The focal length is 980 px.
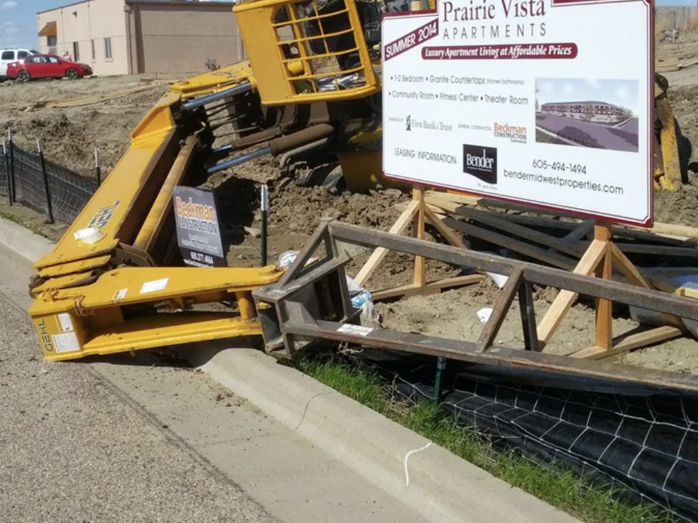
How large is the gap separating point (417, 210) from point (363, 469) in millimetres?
3309

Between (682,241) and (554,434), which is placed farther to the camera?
(682,241)

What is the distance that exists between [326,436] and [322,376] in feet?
2.02

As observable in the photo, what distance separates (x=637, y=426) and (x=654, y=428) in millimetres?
91

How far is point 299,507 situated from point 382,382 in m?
1.21

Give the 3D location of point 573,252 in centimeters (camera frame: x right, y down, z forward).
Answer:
(171, -7, 751)

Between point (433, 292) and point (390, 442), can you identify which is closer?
point (390, 442)

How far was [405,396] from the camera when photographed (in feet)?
18.2

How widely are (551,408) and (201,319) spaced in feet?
9.72

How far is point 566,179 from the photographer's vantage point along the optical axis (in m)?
5.96

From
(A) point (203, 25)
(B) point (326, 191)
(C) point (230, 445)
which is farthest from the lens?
(A) point (203, 25)

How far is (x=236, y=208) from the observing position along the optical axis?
1180 cm

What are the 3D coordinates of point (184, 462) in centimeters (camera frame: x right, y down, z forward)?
(-87, 106, 521)

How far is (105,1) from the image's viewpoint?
198 ft

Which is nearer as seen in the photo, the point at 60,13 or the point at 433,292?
the point at 433,292

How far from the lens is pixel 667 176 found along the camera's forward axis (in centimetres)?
961

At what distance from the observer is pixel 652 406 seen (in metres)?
4.22

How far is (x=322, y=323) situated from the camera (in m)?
5.83

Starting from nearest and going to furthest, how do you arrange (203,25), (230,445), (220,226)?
(230,445), (220,226), (203,25)

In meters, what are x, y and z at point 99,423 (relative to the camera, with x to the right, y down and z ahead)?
(-1.47, 0.95, 5.81)

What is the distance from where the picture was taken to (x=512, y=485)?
4373mm

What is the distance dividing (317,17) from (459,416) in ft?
17.0

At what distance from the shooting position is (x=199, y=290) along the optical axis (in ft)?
21.1
